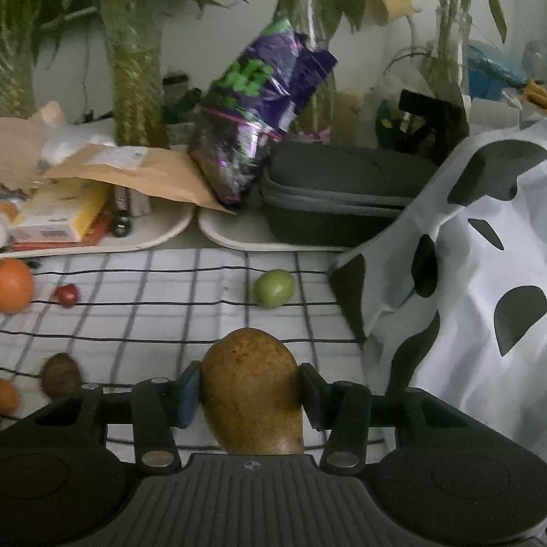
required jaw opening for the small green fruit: 35 millimetres
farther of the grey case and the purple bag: The purple bag
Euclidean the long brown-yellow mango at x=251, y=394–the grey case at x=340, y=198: 181 millimetres
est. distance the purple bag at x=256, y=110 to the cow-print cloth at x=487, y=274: 251 millimetres
